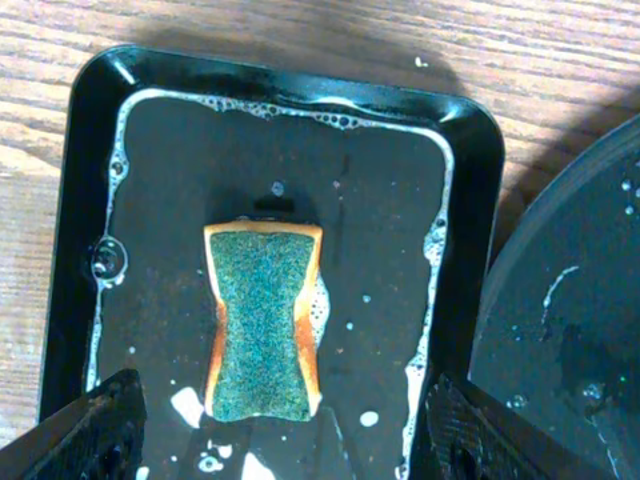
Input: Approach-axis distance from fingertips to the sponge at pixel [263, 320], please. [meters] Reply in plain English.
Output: In the gripper's forward direction, the gap from the tips to the sponge at pixel [263, 320] measures 0.087 m.
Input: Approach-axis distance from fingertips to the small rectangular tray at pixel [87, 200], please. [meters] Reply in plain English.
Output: In the gripper's forward direction, the gap from the tips to the small rectangular tray at pixel [87, 200] measures 0.113 m.
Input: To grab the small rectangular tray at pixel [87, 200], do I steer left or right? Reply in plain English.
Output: To grasp the small rectangular tray at pixel [87, 200], the jaws have to slide left.
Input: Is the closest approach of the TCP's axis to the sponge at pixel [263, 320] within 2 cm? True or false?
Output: false
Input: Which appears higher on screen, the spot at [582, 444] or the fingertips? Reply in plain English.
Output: The fingertips are higher in the photo.
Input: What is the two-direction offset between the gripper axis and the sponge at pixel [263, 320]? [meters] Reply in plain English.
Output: The in-plane displacement from the gripper axis to the sponge at pixel [263, 320] amounts to 0.010 m to the left and 0.044 m down.
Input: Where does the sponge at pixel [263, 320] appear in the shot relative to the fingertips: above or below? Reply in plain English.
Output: In the shot, the sponge at pixel [263, 320] is above the fingertips.
